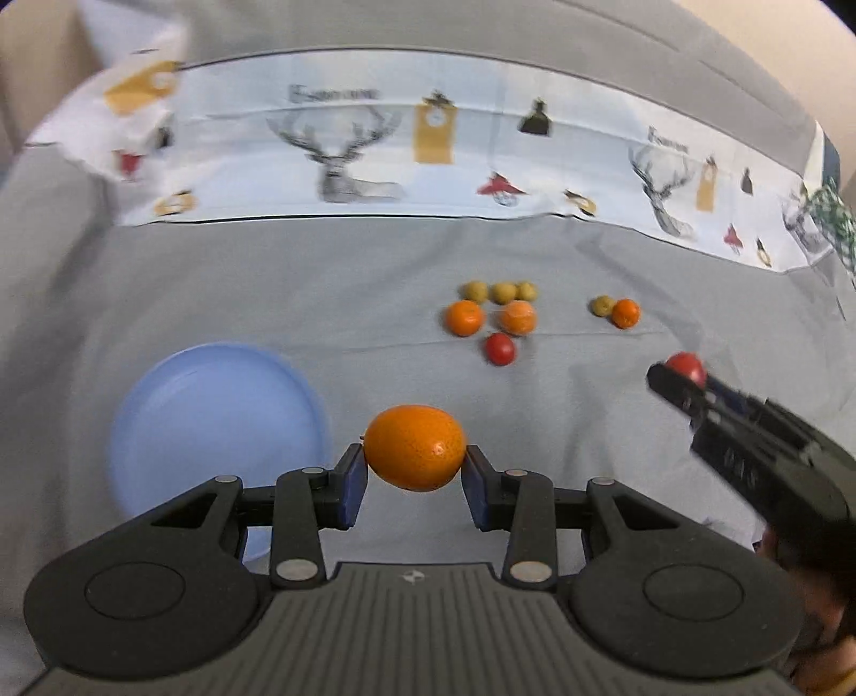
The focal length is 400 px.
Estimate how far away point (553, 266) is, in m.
0.49
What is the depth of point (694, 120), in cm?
53.1
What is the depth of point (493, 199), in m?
0.55
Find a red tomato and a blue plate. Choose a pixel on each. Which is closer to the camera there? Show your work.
Red tomato: pixel (498, 348), depth ≈ 39.1 cm
Blue plate: pixel (213, 422), depth ≈ 31.1 cm
Compare the depths: 31.1 < 39.1
Answer: blue plate
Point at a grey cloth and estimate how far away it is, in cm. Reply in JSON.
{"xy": [267, 289], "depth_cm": 40.5}
